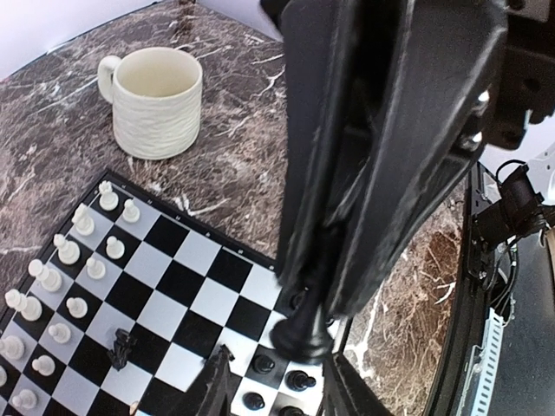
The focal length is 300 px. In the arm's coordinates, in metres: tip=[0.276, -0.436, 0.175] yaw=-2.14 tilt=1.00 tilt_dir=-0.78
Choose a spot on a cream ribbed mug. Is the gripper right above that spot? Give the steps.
Cream ribbed mug: pixel (157, 104)
Going straight down, the gripper lands at: (277, 366)
Gap right in the image ≈ -0.082 m
Gap up in the image ≈ 0.204 m
Image right, in the arm's axes = (cos(yaw), sin(yaw)) = (cos(-2.14), sin(-2.14)) = (-0.539, -0.842)
Image up, in the arm's axes = (-sin(yaw), cos(yaw)) = (0.842, -0.539)
Move = gap right * image right + gap up * image up = -0.082 * (-0.539, -0.842) + 0.204 * (0.842, -0.539) = (0.216, -0.041) m
New position = tip + move = (0.276, -0.436) + (0.216, -0.041) = (0.492, -0.477) m
Distance to move = sqrt(0.216^2 + (-0.041)^2) = 0.220 m
Lined up (within 0.02 m)? 0.220 >= 0.02, so no
